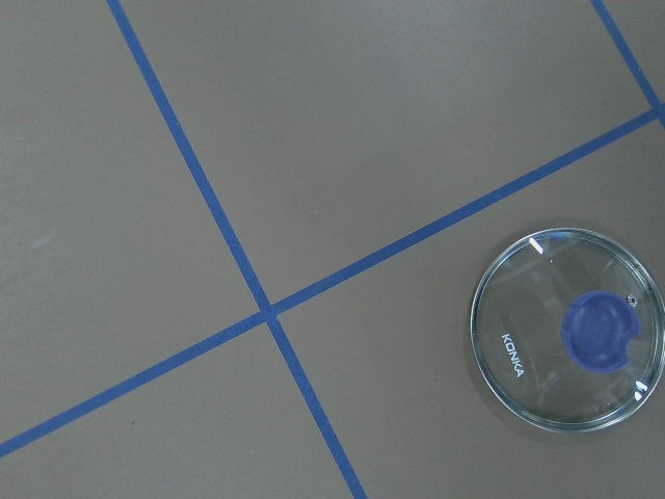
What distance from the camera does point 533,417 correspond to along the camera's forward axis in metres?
0.411

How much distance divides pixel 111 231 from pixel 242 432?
0.204 metres

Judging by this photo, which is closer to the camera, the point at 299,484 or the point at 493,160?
the point at 299,484

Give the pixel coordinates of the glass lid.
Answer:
[565, 327]

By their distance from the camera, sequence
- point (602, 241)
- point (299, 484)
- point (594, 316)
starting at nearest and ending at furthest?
point (594, 316)
point (299, 484)
point (602, 241)

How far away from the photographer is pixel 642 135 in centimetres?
43.9

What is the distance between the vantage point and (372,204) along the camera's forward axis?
424 mm

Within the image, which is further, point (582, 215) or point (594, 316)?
point (582, 215)

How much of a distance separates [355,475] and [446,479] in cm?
7.6

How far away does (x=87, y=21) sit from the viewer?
0.429 m

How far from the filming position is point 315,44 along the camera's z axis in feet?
1.427

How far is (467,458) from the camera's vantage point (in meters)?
0.407

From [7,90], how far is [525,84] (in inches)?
18.13

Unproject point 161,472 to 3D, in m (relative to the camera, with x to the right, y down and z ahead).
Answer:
(-0.141, 0.182, 0.396)

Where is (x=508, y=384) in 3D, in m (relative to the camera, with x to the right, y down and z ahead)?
(0.151, 0.114, 0.414)

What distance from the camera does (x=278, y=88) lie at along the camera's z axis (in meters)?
0.430

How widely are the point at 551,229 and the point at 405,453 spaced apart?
0.756ft

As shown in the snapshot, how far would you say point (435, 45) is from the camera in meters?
0.439
